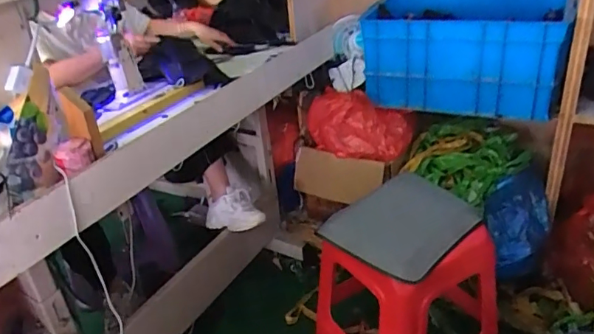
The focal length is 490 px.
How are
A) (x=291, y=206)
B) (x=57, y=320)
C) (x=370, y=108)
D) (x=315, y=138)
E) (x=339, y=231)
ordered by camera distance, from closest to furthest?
1. (x=57, y=320)
2. (x=339, y=231)
3. (x=370, y=108)
4. (x=315, y=138)
5. (x=291, y=206)

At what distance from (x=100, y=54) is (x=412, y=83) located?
3.172ft

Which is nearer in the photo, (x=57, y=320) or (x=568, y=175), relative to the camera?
(x=57, y=320)

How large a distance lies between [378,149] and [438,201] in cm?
36.2

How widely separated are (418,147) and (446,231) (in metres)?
0.54

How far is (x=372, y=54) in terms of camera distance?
137.6 centimetres

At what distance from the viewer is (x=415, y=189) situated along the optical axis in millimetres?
1306

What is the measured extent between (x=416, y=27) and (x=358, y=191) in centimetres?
63.8

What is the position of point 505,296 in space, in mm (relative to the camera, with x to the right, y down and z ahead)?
(618, 385, 1515)

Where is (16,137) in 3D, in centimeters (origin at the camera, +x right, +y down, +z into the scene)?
(-53.4, -5.6, 90.2)

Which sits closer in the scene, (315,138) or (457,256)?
(457,256)

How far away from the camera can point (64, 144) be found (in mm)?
918

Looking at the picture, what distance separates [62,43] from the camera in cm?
178.0

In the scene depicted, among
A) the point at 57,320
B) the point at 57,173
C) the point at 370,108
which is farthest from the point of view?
the point at 370,108

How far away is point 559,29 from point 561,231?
63.3cm

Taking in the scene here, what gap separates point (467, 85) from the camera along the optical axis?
1.33m

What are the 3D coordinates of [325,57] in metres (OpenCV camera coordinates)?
(0.083, -0.317, 1.425)

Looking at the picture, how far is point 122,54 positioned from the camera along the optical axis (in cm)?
144.8

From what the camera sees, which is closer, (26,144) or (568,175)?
(26,144)

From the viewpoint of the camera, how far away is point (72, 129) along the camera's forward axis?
1.00 meters

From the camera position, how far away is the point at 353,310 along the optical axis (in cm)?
154.9

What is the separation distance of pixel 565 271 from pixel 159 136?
1.23 meters

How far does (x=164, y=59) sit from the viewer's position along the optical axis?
1.70m
